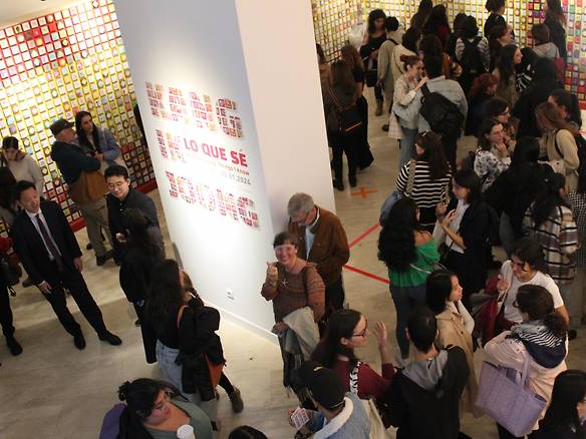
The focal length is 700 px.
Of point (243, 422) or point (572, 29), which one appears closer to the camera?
point (243, 422)

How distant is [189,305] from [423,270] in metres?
1.75

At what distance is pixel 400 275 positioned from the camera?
17.3 ft

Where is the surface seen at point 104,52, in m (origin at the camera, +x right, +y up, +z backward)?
(-2.46, 2.19, -9.24)

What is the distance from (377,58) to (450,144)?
2.92 meters

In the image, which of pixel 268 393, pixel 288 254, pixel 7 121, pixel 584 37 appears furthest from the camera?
pixel 584 37

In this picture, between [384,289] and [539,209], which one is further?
[384,289]

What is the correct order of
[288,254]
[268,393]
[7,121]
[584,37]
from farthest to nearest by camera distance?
[584,37], [7,121], [268,393], [288,254]

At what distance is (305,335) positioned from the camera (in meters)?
5.08

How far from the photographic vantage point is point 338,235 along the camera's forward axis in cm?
566

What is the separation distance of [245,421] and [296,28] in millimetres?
3209

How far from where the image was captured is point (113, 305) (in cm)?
764

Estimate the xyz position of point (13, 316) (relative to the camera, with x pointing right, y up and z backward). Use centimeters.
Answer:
(-309, -107, -781)

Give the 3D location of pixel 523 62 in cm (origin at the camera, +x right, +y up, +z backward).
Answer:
(278, 189, -841)

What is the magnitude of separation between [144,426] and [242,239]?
2494mm

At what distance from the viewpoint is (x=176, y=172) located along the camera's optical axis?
6564mm

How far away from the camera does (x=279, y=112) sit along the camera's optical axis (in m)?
5.58

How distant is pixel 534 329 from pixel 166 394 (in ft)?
7.35

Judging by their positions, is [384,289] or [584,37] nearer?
[384,289]

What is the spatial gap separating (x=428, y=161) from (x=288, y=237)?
69.4 inches

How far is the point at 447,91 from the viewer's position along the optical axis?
24.9 ft

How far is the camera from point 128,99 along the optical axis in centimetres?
961

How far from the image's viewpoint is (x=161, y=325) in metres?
4.90
